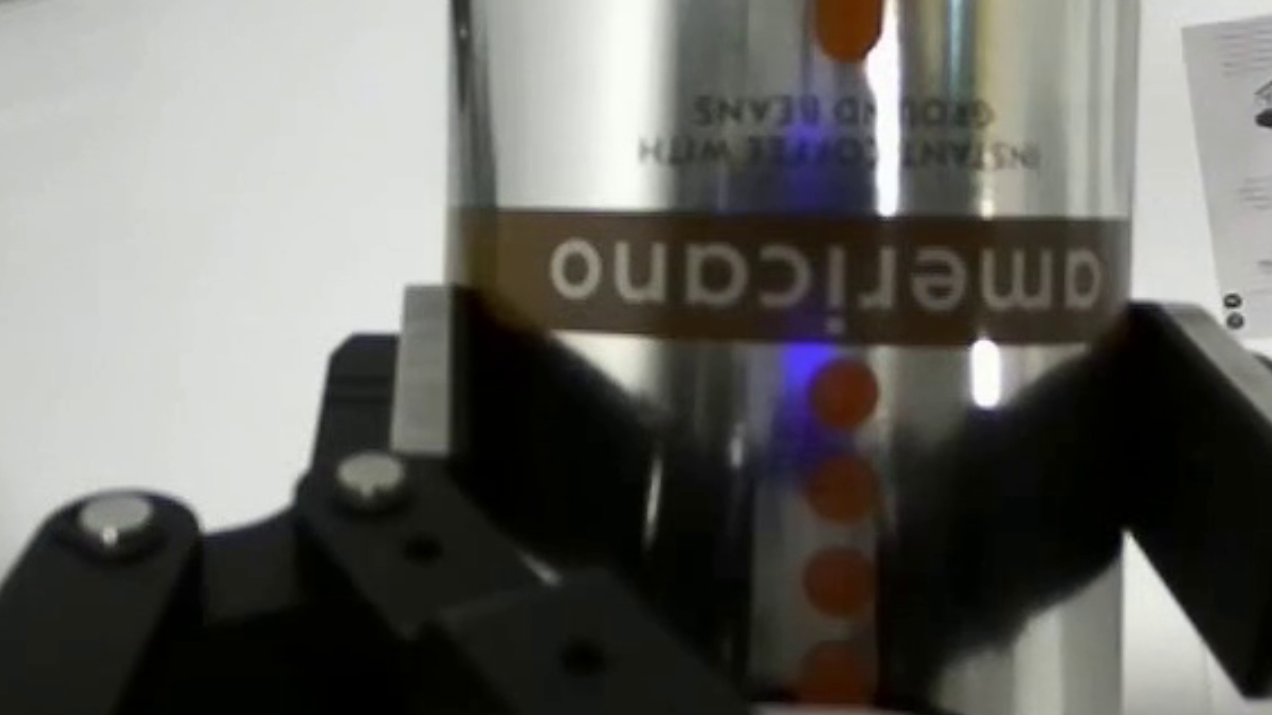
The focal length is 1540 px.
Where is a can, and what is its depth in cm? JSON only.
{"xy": [785, 41], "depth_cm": 13.9}
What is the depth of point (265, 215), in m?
0.723
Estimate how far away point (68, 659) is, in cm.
10.3
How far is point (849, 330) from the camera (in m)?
0.138
